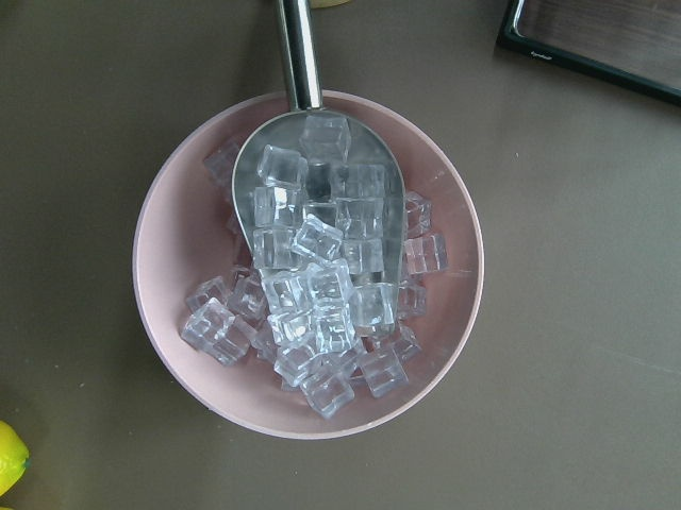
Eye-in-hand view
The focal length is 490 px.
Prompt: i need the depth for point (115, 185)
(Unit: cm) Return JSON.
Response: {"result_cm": 37}

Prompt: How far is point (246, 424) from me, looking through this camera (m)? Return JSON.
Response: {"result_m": 0.28}

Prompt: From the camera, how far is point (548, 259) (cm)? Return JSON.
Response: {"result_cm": 38}

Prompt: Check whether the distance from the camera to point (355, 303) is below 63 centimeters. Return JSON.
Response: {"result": true}

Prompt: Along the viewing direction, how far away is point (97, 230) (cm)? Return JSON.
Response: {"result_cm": 37}

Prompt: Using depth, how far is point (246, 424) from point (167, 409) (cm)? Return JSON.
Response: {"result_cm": 13}

